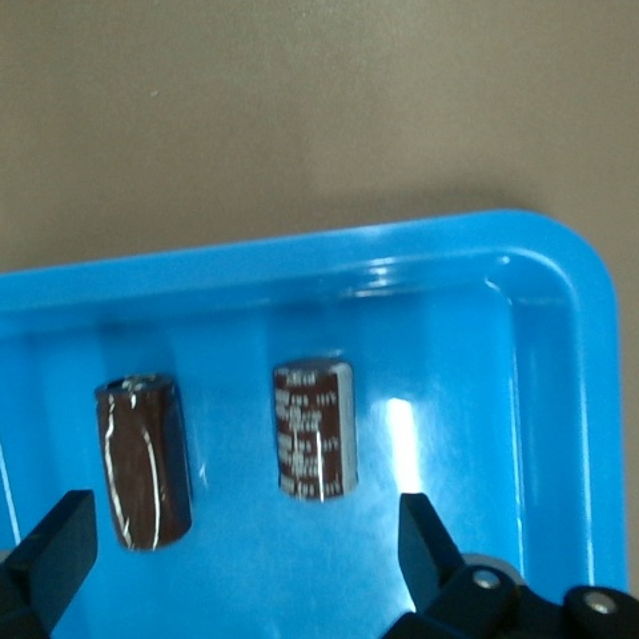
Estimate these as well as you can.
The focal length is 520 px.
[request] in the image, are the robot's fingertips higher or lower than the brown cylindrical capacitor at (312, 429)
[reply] lower
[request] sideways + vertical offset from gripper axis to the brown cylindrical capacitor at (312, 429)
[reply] right by 0.022 meters; up by 0.024 meters
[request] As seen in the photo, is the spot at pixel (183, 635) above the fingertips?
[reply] no
